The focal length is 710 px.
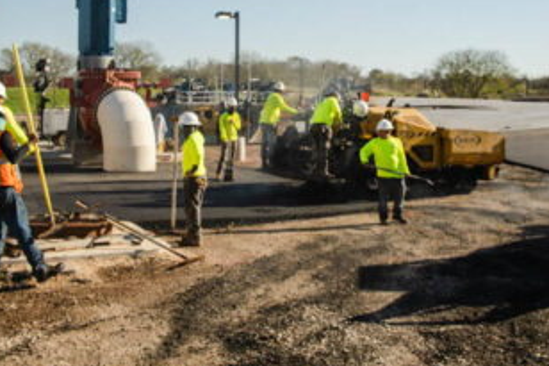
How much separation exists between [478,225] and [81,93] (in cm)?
1055

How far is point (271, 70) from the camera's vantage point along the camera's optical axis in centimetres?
3560

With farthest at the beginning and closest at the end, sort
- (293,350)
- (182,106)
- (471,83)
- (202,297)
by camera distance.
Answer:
(471,83) > (182,106) > (202,297) > (293,350)

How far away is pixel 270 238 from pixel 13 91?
49291 millimetres

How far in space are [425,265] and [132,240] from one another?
11.7 ft

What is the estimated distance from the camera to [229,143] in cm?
1497

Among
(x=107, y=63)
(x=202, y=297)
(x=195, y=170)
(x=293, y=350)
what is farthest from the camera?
(x=107, y=63)

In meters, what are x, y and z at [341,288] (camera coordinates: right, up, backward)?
(0.66, -1.03, -7.10)

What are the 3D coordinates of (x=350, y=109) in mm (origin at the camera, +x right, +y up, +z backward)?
(1496, 1440, -13932)

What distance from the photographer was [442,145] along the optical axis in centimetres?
1314

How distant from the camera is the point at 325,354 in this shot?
17.6ft

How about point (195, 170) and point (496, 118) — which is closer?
point (195, 170)

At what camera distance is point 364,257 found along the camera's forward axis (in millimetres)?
8377

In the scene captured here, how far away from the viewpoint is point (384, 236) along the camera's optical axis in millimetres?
9586

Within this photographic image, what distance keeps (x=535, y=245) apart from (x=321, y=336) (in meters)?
4.47

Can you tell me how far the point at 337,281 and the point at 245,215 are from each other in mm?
3856

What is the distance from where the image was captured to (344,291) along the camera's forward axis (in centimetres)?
697

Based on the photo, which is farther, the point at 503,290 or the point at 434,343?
the point at 503,290

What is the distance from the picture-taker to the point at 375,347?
548 cm

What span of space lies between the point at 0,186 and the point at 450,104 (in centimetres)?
2157

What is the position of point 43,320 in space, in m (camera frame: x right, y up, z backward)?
(-1.91, -1.13, -6.21)

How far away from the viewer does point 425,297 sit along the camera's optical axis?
22.3 feet

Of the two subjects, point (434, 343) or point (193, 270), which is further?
point (193, 270)
